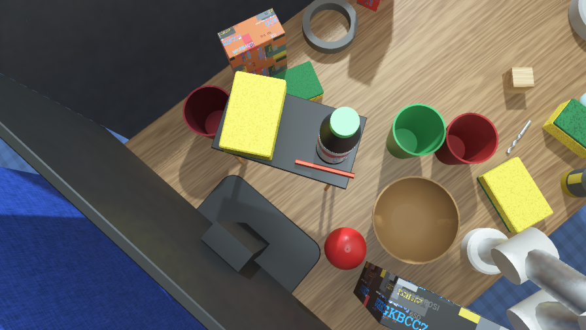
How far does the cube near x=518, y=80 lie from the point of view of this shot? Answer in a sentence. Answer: Measured from the camera, the cube near x=518, y=80 is 72.7 cm away.
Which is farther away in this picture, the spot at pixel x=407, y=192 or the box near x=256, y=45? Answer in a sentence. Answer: Between the spot at pixel x=407, y=192 and the box near x=256, y=45, the one lying at greater depth is the spot at pixel x=407, y=192.
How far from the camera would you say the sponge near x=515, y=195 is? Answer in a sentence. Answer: Seen from the camera, the sponge near x=515, y=195 lies at a depth of 70.4 cm.
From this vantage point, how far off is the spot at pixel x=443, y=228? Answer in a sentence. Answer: The spot at pixel x=443, y=228 appears at a camera distance of 70.1 cm.
